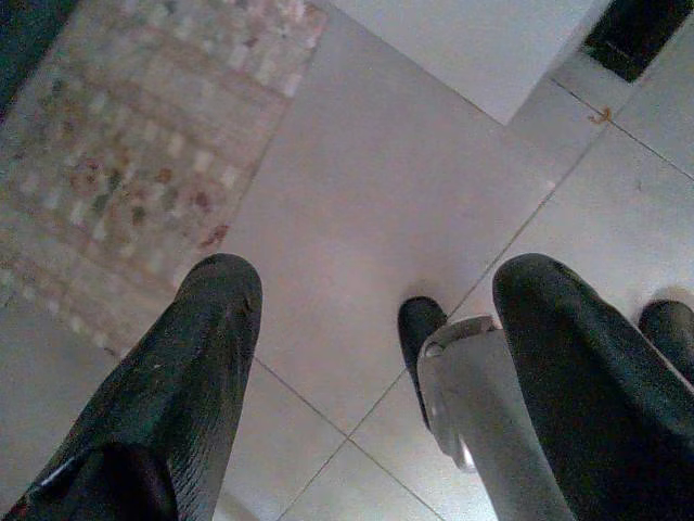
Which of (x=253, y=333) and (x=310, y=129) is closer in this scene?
(x=253, y=333)

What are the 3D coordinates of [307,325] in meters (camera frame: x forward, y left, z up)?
(0.639, 0.061, -0.094)

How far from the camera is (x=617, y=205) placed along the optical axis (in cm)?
56.7

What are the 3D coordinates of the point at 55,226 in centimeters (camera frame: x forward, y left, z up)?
(70.5, 47.3, 5.4)

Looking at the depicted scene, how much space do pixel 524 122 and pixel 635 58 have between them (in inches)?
5.60

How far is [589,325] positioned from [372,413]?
1.962 feet

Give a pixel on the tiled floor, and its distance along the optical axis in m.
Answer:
(369, 207), 0.618 m

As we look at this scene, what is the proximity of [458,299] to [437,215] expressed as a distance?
0.387 ft

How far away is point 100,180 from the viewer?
68.7cm

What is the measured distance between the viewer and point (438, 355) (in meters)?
0.28

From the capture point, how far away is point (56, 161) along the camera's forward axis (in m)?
0.70

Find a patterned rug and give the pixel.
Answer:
[131, 152]

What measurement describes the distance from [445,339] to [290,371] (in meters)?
0.40

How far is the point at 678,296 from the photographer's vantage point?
0.56m

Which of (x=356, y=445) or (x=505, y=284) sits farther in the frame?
(x=356, y=445)

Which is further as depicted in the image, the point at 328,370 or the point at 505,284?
the point at 328,370

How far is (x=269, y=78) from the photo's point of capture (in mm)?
633

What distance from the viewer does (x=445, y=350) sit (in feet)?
0.91

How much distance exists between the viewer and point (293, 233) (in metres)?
0.64
